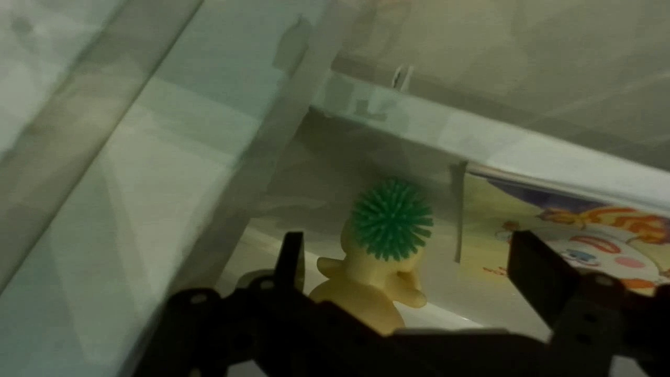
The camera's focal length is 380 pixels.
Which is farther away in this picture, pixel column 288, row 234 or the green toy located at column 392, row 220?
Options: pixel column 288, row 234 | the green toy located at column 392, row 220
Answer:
the green toy located at column 392, row 220
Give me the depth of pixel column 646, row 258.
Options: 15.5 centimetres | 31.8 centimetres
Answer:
15.5 centimetres
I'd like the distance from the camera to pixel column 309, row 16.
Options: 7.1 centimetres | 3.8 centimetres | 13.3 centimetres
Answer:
13.3 centimetres
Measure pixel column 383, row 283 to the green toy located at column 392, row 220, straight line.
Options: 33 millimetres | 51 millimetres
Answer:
51 millimetres
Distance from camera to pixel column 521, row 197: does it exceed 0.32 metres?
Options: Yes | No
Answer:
No
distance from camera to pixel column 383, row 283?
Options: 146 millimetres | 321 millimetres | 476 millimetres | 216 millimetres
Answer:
216 millimetres
